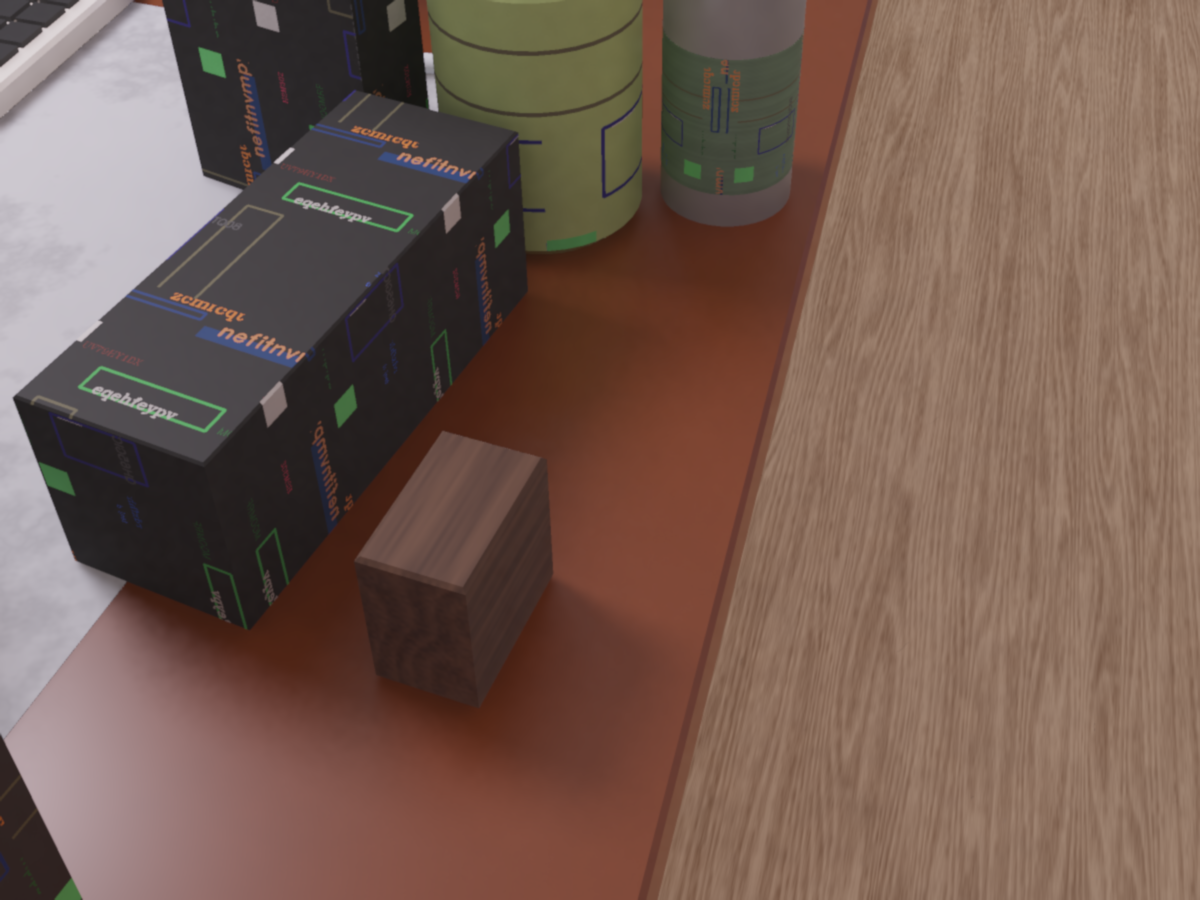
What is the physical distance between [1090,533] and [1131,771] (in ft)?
0.957

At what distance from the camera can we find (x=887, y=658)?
1464mm

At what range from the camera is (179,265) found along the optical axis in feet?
1.566

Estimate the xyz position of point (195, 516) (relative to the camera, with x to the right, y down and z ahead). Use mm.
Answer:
(-115, 19, 433)

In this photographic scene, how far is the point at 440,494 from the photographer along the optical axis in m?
0.430

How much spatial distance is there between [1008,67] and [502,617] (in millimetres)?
2005

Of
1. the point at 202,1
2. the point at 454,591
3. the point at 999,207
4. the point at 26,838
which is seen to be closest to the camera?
the point at 26,838

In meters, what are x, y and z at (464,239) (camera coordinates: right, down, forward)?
(-0.046, -0.072, 0.517)

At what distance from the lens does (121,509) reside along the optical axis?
44.9 cm

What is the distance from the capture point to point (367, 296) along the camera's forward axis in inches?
18.41

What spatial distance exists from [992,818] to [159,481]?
3.504 ft

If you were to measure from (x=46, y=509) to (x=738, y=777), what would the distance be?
0.962 metres

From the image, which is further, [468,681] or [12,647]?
[12,647]

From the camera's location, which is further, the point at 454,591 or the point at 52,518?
the point at 52,518

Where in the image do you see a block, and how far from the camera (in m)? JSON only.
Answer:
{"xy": [457, 567], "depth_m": 0.410}

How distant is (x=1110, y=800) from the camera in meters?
1.347

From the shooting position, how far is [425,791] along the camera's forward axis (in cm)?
42.2

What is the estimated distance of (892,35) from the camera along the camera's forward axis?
7.594 ft
